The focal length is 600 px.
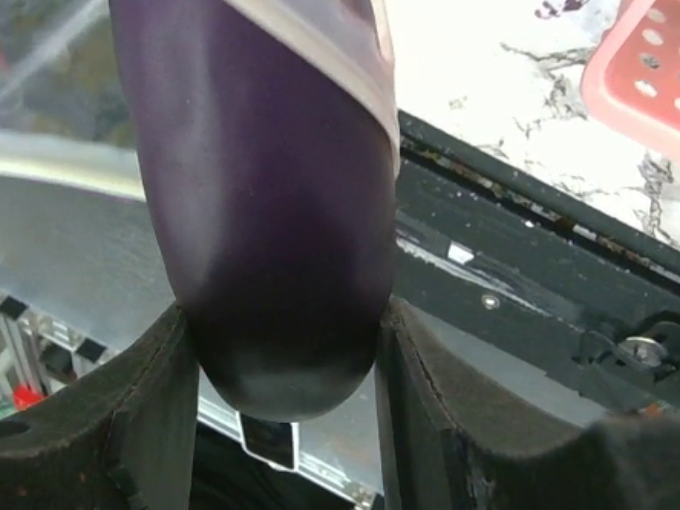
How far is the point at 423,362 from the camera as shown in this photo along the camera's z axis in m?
0.099

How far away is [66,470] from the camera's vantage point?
64 millimetres

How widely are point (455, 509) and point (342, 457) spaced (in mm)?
691

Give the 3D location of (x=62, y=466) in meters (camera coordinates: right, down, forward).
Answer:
(-0.029, 0.022, 0.062)

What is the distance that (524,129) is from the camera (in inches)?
12.22

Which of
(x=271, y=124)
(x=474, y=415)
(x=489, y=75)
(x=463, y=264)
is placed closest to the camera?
(x=474, y=415)

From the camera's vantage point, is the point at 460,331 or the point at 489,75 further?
the point at 460,331

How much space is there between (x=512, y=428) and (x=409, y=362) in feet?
0.111

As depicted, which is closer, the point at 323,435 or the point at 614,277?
the point at 614,277

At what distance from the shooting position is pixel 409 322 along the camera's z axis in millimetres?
123

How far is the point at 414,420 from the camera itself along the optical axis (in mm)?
98

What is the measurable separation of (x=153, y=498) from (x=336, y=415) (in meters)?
0.572

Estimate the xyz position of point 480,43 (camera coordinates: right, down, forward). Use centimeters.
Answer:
(6.7, -10.1, 28.3)

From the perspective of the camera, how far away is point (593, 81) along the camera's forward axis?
0.619 ft

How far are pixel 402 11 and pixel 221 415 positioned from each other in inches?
24.07

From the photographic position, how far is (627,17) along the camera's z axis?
0.561ft

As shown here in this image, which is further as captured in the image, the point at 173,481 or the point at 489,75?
the point at 489,75

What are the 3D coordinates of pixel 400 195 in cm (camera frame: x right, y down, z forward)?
(3.8, -3.8, 37.9)

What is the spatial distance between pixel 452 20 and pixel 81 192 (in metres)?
0.367

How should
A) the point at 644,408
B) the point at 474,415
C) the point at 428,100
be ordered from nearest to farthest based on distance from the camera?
the point at 474,415 < the point at 428,100 < the point at 644,408

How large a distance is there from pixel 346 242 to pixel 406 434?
37 millimetres

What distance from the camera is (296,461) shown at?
78.4 centimetres

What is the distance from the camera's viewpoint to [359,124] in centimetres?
10.6
